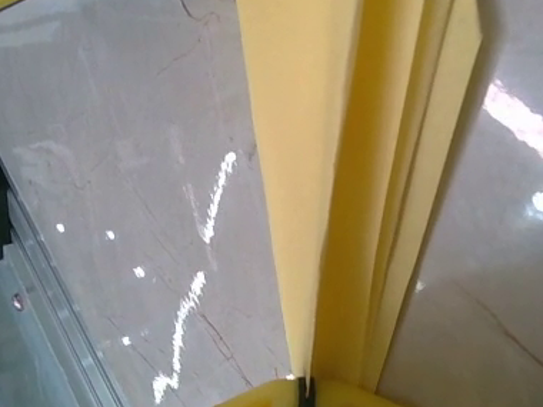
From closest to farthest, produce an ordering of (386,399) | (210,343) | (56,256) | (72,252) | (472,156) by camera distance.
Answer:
(472,156), (386,399), (210,343), (72,252), (56,256)

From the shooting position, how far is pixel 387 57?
6.2cm

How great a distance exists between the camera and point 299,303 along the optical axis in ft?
0.301

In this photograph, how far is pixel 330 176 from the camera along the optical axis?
0.076 metres

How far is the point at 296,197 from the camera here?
85 millimetres

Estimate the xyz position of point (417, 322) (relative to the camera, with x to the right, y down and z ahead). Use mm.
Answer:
(19, 16, 74)

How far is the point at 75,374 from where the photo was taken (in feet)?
0.870

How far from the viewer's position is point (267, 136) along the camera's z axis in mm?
87

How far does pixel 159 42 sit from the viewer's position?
0.110 meters

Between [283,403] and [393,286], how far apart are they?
24mm

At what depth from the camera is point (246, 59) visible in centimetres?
8.7

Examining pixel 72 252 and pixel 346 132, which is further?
pixel 72 252

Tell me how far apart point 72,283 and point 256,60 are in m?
0.166

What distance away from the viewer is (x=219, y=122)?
0.329 ft

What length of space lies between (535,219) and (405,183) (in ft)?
0.052

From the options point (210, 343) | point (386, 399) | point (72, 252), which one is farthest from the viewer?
point (72, 252)

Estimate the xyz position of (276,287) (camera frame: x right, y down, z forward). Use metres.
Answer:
(0.001, 0.015, 0.100)

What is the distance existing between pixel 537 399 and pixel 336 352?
0.030m

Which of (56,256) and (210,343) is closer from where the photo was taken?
(210,343)

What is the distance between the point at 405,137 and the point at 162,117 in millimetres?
67

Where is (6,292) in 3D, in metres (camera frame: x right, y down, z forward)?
(-0.167, 0.056, 0.361)

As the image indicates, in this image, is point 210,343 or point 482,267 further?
point 210,343

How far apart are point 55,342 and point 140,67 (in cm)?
20.5
